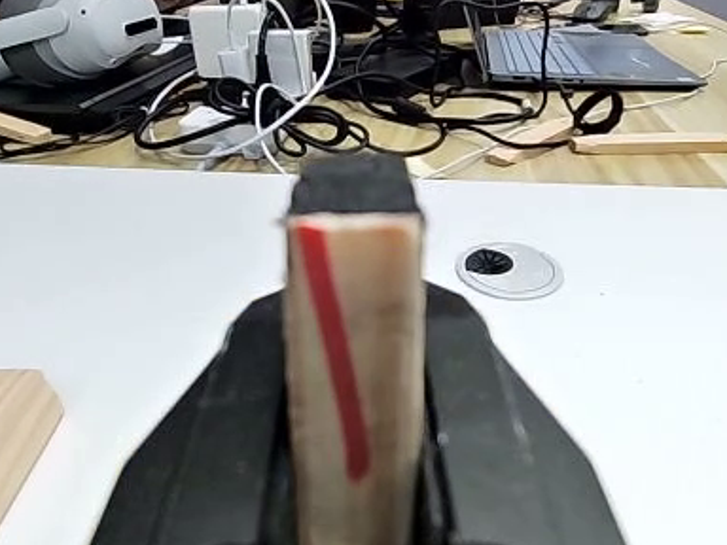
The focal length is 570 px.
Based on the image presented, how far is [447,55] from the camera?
73.7 centimetres

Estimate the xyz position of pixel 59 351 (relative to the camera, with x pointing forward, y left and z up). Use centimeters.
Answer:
(26.8, 14.2, -3.6)

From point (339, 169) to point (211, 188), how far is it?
1.245ft

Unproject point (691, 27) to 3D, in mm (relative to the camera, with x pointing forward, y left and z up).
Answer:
(968, -557, 417)

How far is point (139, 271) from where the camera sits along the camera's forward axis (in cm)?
32.7

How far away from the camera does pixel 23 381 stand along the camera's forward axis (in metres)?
0.216

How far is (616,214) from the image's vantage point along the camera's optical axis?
1.210 ft

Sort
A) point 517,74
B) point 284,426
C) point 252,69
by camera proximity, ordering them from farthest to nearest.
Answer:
point 517,74 > point 252,69 > point 284,426

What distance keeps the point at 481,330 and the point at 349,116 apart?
0.546 m

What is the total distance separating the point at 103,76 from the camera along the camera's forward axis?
2.091 feet

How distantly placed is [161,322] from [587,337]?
8.04 inches

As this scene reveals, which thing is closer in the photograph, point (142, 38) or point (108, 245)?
point (108, 245)

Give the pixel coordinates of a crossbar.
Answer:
(354, 392)

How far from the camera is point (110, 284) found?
316 millimetres

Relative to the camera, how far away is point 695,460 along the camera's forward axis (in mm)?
208

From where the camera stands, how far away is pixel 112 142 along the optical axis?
1.780 ft

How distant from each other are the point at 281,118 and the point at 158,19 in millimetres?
323

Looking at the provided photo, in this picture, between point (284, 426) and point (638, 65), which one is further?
point (638, 65)
